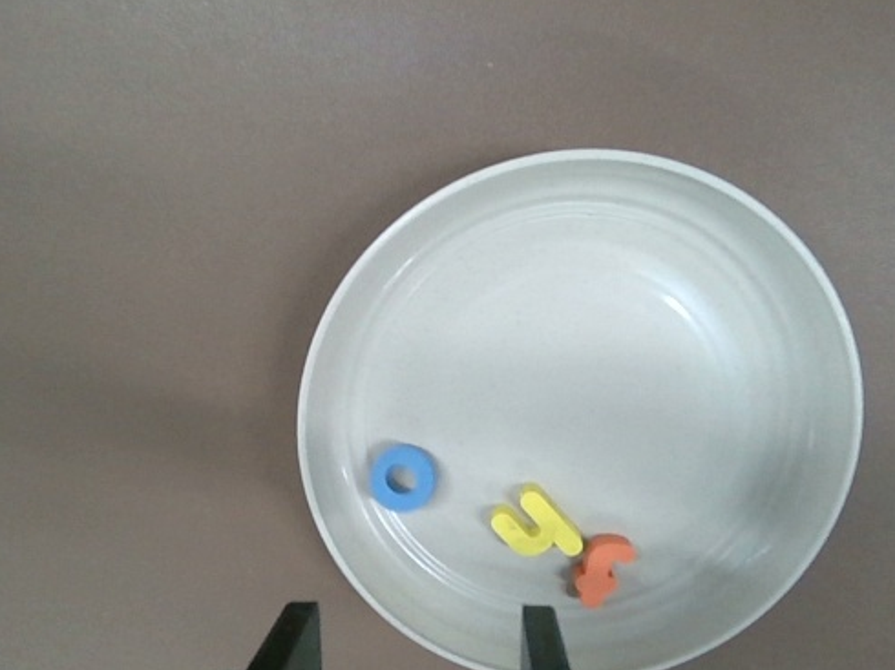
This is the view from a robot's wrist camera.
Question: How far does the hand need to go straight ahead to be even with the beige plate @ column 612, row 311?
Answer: The approach depth from the fingertips to the beige plate @ column 612, row 311 is about 10.2 centimeters.

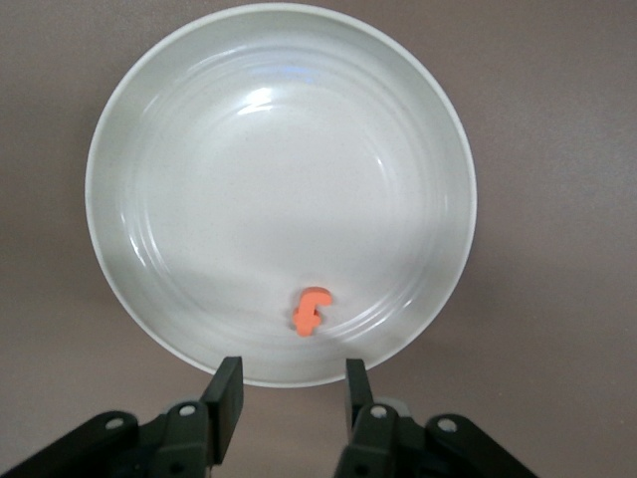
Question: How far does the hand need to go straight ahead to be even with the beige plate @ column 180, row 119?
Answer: The approach depth from the fingertips to the beige plate @ column 180, row 119 is about 4.8 centimeters.

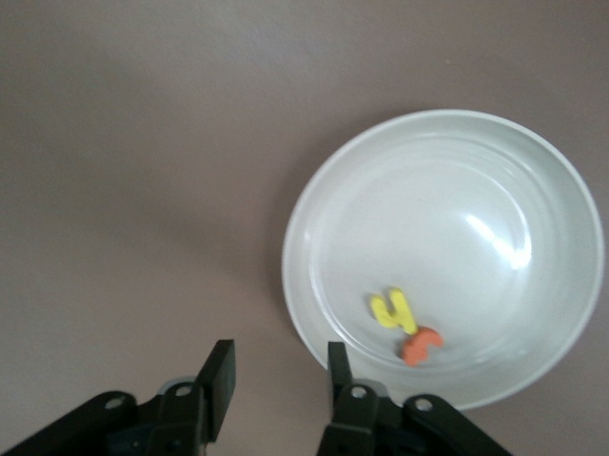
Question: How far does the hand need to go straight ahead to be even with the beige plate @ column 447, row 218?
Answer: The approach depth from the fingertips to the beige plate @ column 447, row 218 is about 8.9 centimeters.

